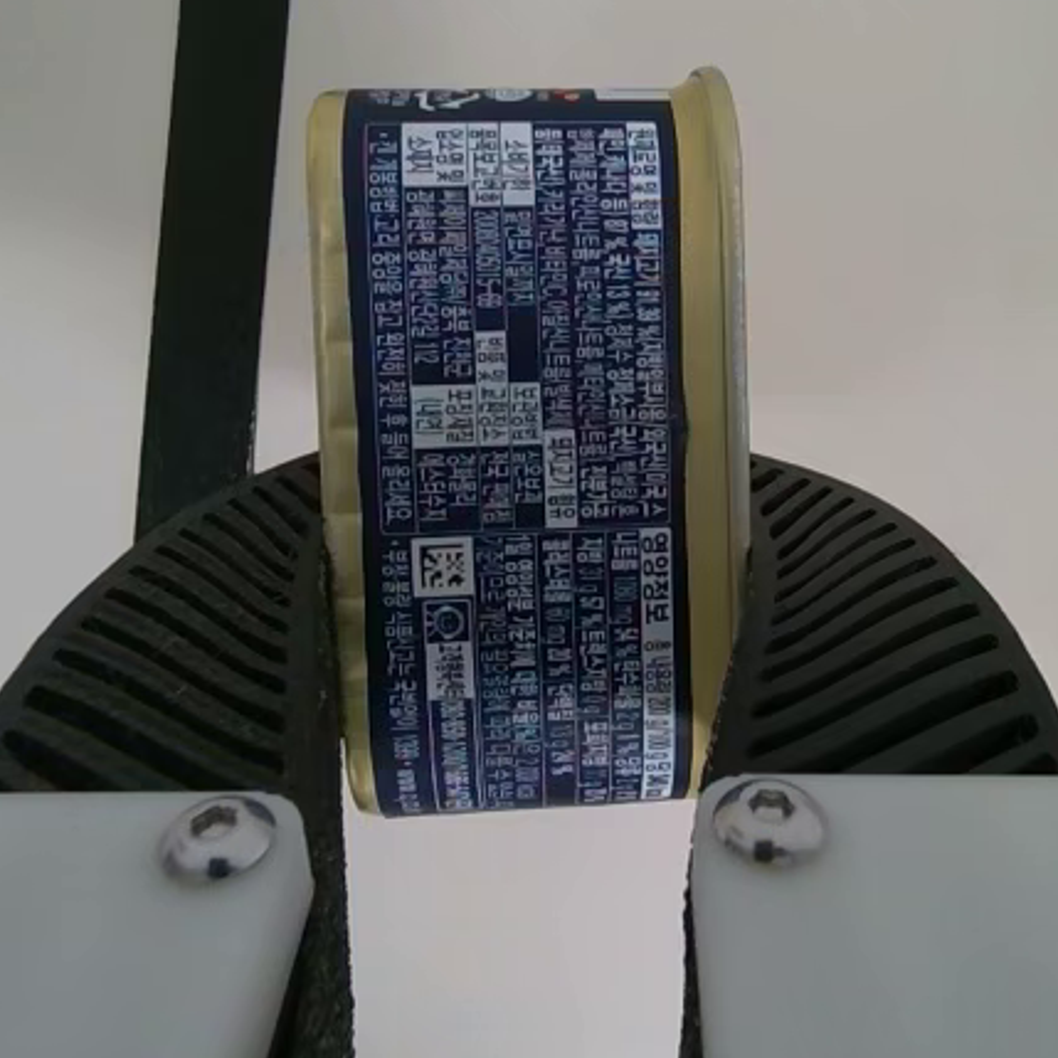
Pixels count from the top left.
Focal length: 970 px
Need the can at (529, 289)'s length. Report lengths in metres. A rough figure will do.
Maybe 0.08 metres.
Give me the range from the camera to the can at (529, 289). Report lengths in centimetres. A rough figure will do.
Somewhere near 10 centimetres.
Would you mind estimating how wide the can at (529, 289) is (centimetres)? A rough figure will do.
Maybe 5 centimetres.
